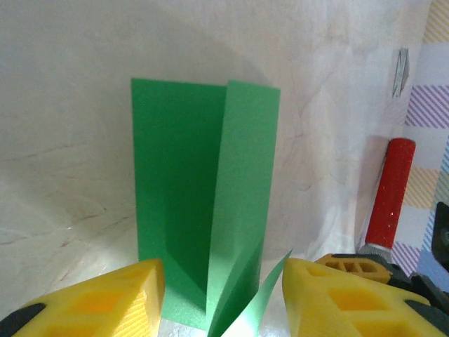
how long is the red cylinder actually, not in the image
Measure in cm.
18.1 cm
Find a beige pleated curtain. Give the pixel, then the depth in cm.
not in frame
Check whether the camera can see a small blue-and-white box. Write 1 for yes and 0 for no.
0
